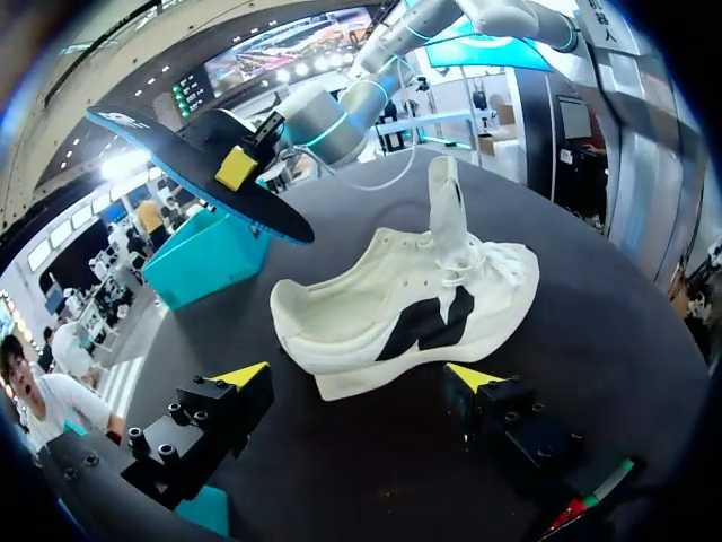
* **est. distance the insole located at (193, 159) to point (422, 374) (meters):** 0.279
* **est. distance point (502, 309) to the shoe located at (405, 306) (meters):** 0.101
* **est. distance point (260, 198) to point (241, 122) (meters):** 0.129
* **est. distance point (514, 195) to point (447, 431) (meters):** 0.484
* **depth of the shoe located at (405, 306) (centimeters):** 17.2
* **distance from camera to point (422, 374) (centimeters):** 21.8
